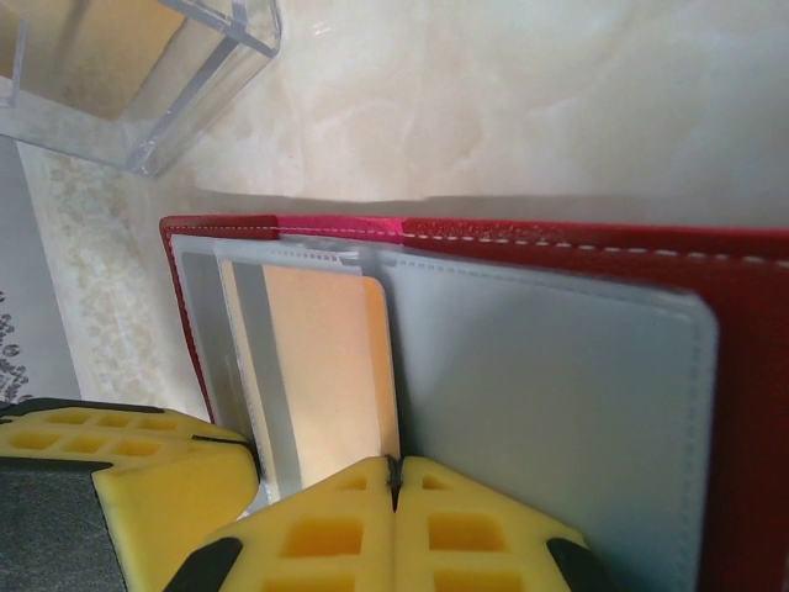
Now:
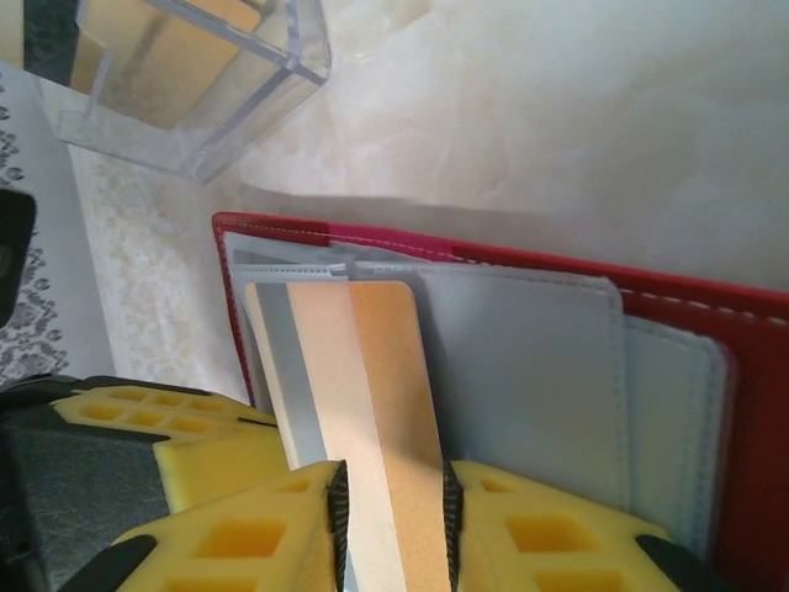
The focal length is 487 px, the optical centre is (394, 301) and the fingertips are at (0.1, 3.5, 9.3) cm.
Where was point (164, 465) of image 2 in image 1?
[106, 496]
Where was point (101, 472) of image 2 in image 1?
[32, 510]
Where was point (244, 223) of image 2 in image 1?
[193, 226]
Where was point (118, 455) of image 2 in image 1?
[52, 489]
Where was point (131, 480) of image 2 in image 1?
[68, 515]
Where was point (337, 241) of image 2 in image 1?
[287, 233]
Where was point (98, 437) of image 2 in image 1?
[27, 470]
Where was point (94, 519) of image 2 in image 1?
[26, 563]
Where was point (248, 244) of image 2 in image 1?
[197, 246]
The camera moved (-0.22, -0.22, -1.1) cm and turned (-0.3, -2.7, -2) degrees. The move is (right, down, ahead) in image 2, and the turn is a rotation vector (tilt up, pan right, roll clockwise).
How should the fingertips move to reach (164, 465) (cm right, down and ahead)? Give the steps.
Match in image 1: (106, 496)
Lens distortion: small
With the camera's turn undone = (106, 496) rotated by (0.3, 2.7, 2) degrees = (130, 478)
Disparity in x = 130 - 164 = -34 px
Pixels from centre = 130 - 394 = -264 px
Depth = (focal length · move right - pixels from centre · move ahead) / disparity = (487 · (-0.22) - (-264) · (-1.1)) / (-34) = (-107.14 - 290.4) / (-34) = -397.54 / (-34) = 11.7 cm
Right of the camera = (x - centre x) · depth / focal length = (164 - 394) · 11.7 / 487 = -5.5 cm
Down from the camera = (y - centre y) · depth / focal length = (465 - 301) · 11.7 / 487 = 3.9 cm
Offset = (right, down, depth) - fingertips = (-5.5, 3.9, 11.7) - (0.1, 3.5, 9.3) = (-5.6, 0.4, 2.4) cm
Is that point where the fingertips would close? no
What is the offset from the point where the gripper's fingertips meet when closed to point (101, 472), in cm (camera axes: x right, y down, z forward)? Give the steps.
Match in image 1: (32, 510)
Lens distortion: small
With the camera's turn undone = (32, 510) rotated by (0.3, 2.7, 2) degrees = (60, 488)
Disparity in x = 60 - 101 = -41 px
Pixels from centre = 60 - 394 = -334 px
Depth = (focal length · move right - pixels from centre · move ahead) / disparity = (487 · (-0.22) - (-334) · (-1.1)) / (-41) = (-107.14 - 367.4) / (-41) = -474.54 / (-41) = 11.6 cm
Right of the camera = (x - centre x) · depth / focal length = (101 - 394) · 11.6 / 487 = -7.0 cm
Down from the camera = (y - centre y) · depth / focal length = (472 - 301) · 11.6 / 487 = 4.1 cm
Offset = (right, down, depth) - fingertips = (-7.0, 4.1, 11.6) - (0.1, 3.5, 9.3) = (-7.1, 0.6, 2.3) cm
Is that point where the fingertips would close? no
